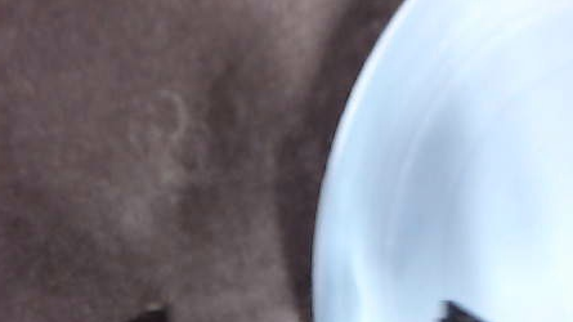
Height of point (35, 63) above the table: 0.0 centimetres
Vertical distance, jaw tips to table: 2.2 centimetres
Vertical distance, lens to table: 15.2 centimetres
